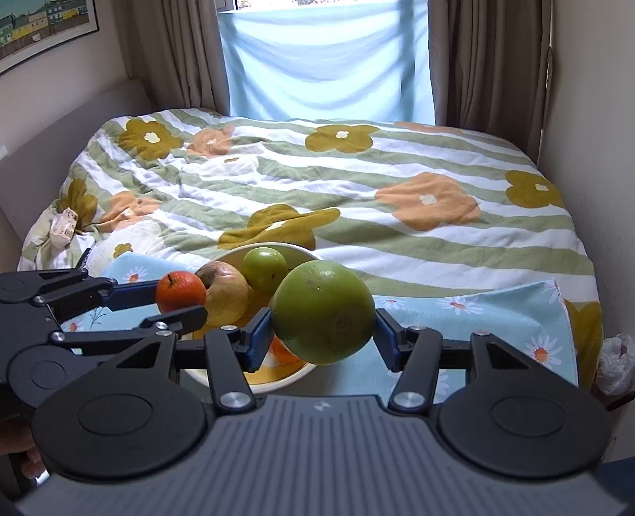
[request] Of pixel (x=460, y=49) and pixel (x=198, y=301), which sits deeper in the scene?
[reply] Pixel (x=460, y=49)
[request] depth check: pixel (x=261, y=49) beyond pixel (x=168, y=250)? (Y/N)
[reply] Y
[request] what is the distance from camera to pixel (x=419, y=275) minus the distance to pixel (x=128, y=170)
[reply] -42.6 centimetres
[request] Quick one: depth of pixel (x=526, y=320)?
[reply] 29.0 centimetres
